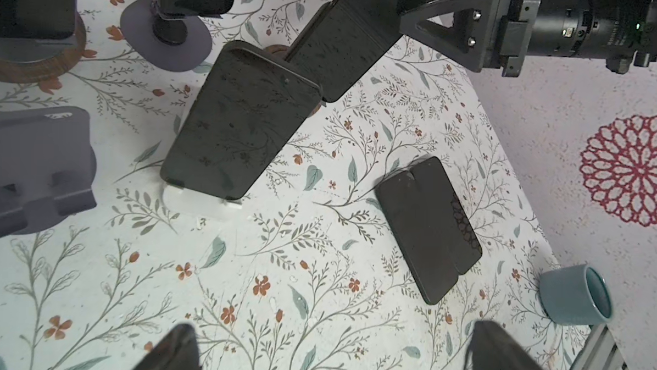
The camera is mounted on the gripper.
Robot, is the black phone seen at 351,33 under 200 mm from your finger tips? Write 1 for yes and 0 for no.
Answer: 0
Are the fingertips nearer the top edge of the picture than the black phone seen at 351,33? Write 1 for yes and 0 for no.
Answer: 0
